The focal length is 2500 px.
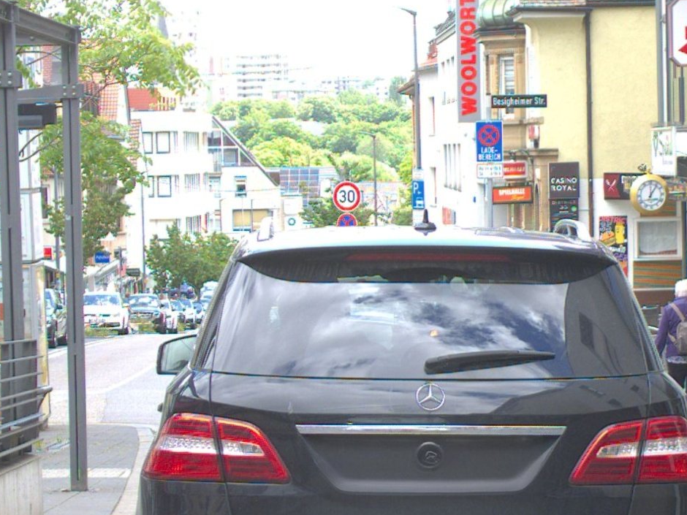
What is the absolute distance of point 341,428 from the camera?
7.69 metres

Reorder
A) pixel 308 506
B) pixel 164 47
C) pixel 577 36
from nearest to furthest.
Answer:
1. pixel 308 506
2. pixel 164 47
3. pixel 577 36

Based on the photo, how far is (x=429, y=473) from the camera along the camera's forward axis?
7630mm

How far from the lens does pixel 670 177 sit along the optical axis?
180ft

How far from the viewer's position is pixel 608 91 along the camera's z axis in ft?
184

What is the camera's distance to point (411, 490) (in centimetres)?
775

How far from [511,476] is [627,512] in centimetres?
38

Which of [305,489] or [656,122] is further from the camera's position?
[656,122]

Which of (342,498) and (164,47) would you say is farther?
(164,47)

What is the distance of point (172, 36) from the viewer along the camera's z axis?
70.1ft

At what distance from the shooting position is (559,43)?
5607 centimetres

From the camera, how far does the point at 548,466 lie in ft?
25.2

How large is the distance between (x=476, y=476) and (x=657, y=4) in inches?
1929

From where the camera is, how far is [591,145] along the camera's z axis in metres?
56.0

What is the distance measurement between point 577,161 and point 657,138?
1.86 metres

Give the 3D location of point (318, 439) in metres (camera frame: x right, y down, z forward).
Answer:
(-0.08, 0.56, 7.71)

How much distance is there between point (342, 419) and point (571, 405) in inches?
28.2

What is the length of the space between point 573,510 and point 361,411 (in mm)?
720

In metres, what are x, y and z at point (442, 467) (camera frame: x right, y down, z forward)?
(0.31, 0.64, 7.70)

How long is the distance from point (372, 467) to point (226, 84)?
1613 centimetres

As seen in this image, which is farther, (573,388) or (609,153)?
(609,153)

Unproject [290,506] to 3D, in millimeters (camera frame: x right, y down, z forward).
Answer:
(-163, 765, 7720)

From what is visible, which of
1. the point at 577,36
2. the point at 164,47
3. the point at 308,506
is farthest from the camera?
the point at 577,36
